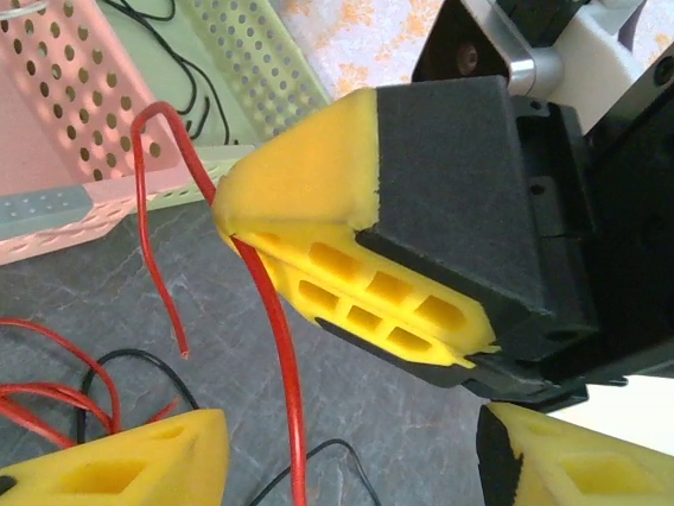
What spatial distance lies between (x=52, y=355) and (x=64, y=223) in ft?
0.272

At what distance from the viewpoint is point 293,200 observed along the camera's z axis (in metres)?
0.089

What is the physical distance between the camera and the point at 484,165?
3.56 inches

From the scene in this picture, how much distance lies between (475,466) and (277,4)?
65.0 centimetres

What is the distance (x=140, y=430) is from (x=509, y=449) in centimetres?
6.2

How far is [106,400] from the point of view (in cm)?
24.0

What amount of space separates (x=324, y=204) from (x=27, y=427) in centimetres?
20.1

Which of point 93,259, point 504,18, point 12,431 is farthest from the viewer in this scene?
point 93,259

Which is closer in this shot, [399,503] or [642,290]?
[642,290]

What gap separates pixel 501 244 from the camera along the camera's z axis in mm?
82

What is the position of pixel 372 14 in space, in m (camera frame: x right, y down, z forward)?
(0.046, -0.314, 0.615)

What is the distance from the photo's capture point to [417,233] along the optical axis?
0.265 ft

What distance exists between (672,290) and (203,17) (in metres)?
0.481

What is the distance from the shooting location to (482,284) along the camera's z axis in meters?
0.079

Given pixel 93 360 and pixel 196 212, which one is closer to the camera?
pixel 93 360

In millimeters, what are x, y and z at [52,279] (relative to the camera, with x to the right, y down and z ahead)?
(-151, 14, 250)

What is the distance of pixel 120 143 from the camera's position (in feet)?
0.843

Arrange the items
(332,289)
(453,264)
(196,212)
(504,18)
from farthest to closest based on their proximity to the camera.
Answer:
(196,212) → (504,18) → (332,289) → (453,264)

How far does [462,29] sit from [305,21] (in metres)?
0.579

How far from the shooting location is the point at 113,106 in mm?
253

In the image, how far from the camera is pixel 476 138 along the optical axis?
3.68 inches

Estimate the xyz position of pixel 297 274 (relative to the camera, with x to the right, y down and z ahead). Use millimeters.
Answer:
(-9, 5, 102)

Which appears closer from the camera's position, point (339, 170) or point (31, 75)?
point (339, 170)
